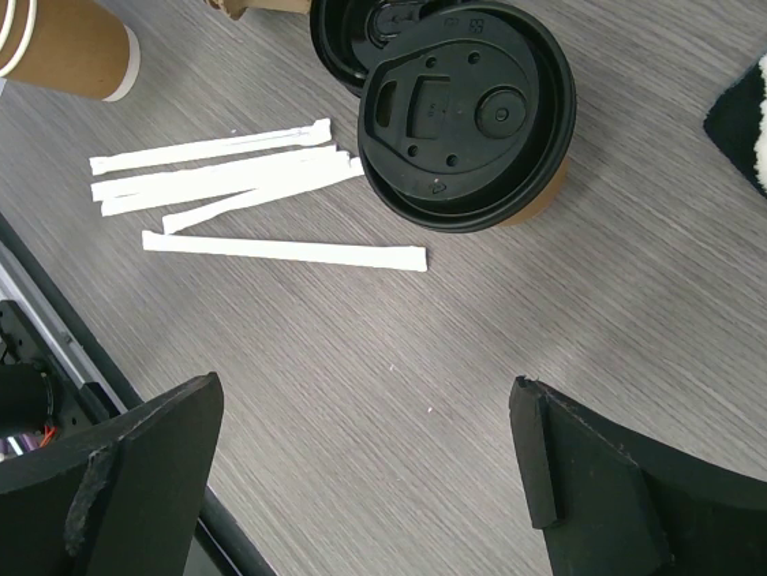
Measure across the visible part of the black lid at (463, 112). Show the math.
Physical size ≈ 8.1 cm
Opposite edges: (416, 27), (518, 210)
Apparent size = √((518 − 416)² + (210 − 27)²) = 210 px
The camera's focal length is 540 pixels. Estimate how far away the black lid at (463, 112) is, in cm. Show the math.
Distance from the camera = focal length × physical size / apparent size = 540 × 8.1 / 210 = 20.8 cm
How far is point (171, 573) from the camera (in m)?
0.116
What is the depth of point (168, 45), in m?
0.406
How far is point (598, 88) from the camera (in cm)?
27.1
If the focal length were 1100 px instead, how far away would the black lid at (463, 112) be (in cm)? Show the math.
Distance from the camera = focal length × physical size / apparent size = 1100 × 8.1 / 210 = 42.4 cm
